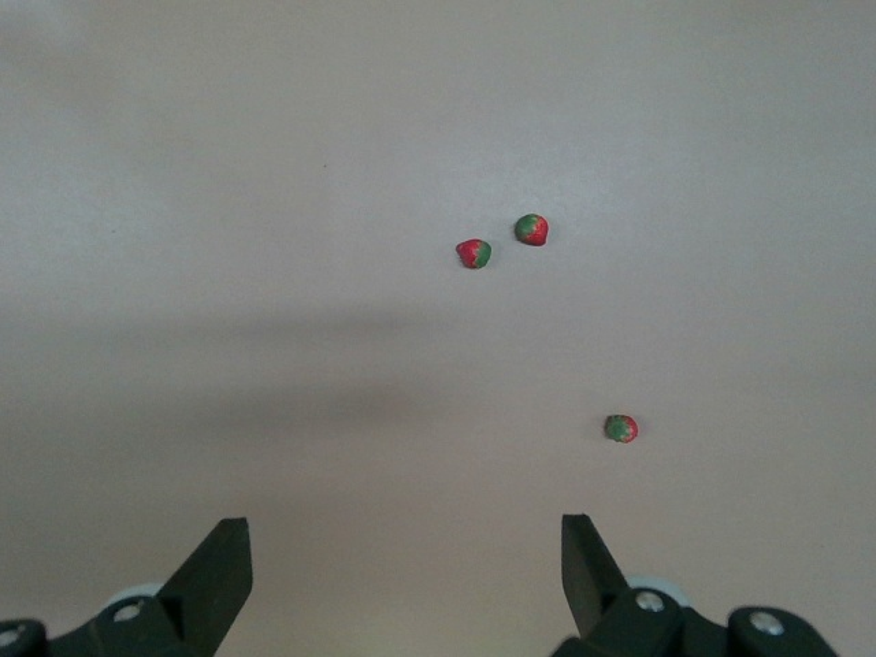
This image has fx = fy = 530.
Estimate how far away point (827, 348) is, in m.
0.598
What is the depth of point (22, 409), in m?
0.619
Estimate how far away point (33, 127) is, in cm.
56.9
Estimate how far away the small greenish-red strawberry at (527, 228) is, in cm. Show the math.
True span ≈ 3.5 cm
Edges: (515, 226), (547, 232)
Span in the image = √((547 − 515)² + (232 − 226)²) = 33 px
Depth = focal length × true span ÷ span in the image = 530 × 3.5 ÷ 33 = 56.2 cm
